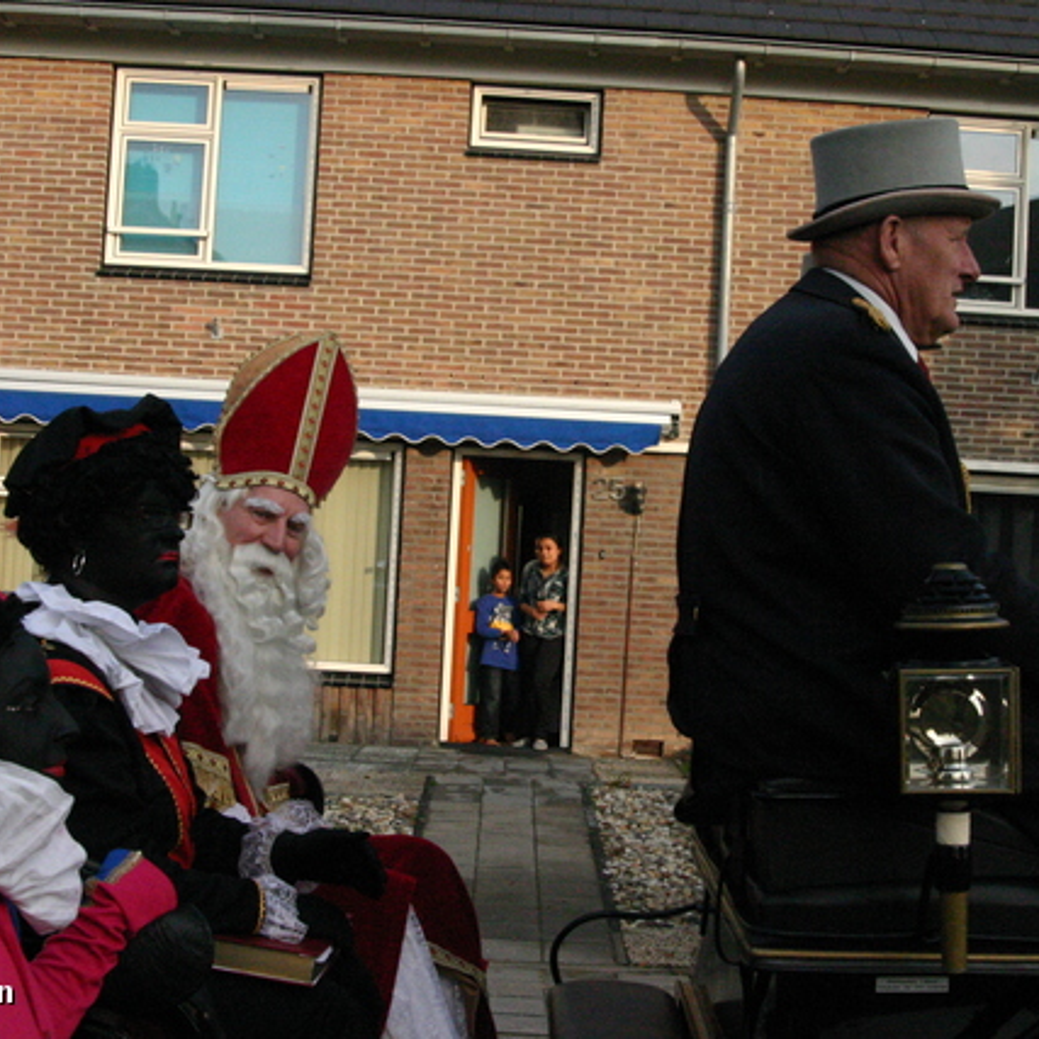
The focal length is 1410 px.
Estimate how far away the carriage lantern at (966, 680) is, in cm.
229.9
